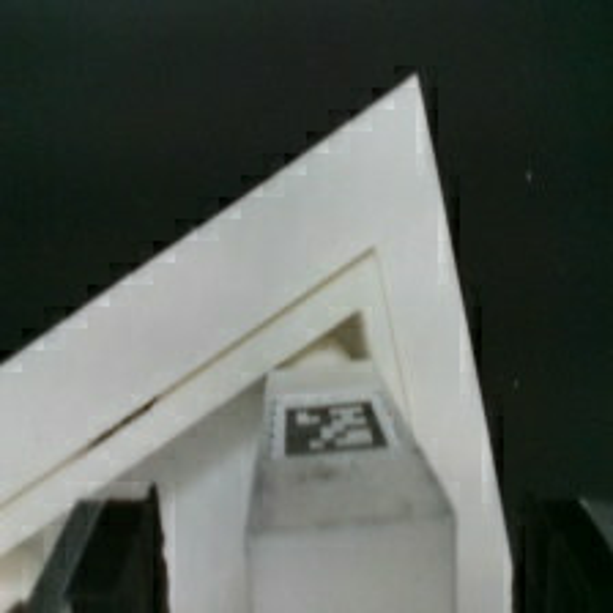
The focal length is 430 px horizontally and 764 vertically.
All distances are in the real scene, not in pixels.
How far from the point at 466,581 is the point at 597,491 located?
68 millimetres

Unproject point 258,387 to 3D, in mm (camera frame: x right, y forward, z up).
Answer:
(-18, 150, -17)

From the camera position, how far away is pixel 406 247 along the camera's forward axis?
0.403 ft

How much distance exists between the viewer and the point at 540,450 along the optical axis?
6.28 inches

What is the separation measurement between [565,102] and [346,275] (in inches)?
3.52

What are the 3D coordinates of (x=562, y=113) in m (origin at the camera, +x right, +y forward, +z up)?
(0.087, 0.150, 0.037)

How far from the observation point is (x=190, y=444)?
0.493 feet

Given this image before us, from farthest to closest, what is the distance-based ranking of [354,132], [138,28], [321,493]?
1. [138,28]
2. [354,132]
3. [321,493]

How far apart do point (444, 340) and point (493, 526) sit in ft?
0.12

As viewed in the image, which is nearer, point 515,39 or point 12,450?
point 12,450

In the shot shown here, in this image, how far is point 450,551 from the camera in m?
0.06

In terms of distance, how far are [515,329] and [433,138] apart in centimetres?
4.9

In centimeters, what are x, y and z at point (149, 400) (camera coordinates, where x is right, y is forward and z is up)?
(-4.6, 12.3, -1.6)

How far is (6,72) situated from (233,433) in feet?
0.33

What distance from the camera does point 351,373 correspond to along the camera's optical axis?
0.12 meters

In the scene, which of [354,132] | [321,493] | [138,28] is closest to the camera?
[321,493]

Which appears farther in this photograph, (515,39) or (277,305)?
(515,39)

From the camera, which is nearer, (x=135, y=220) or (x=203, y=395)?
(x=203, y=395)

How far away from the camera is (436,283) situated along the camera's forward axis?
0.406ft

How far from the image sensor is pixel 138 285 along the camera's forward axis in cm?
12.0

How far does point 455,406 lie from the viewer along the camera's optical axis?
0.416 ft

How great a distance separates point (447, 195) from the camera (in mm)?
151
